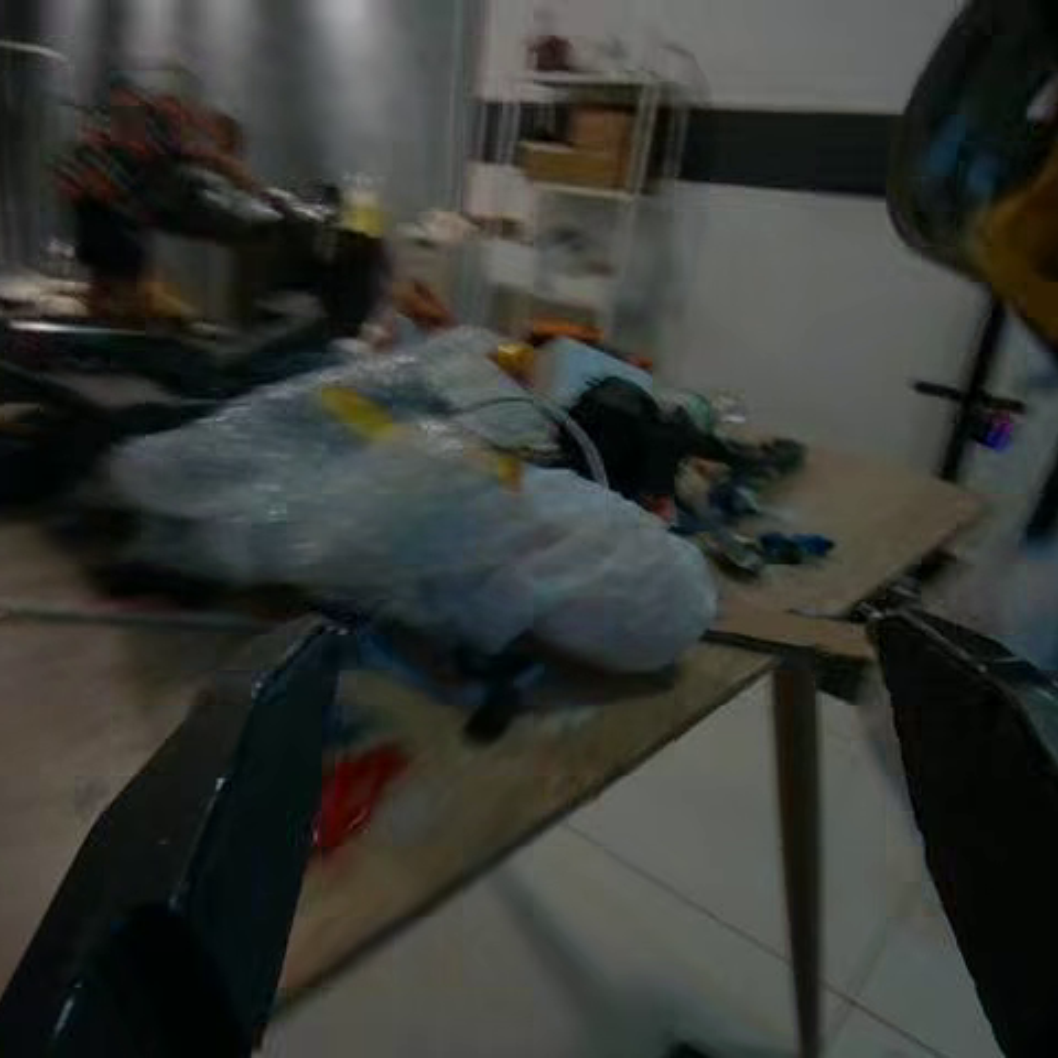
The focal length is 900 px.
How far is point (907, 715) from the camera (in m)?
0.098
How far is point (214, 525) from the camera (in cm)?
42.5
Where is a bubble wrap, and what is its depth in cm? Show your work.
Position in the image: (393, 519)
Opposite edges: (203, 419), (695, 550)
Size in pixels = √((695 − 203)² + (550 − 419)²) = 509 px
Physical size ≈ 25.2 cm
Distance = focal length × physical size ÷ size in pixels = 900 × 25.2 ÷ 509 = 44.6 cm
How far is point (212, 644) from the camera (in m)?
0.449
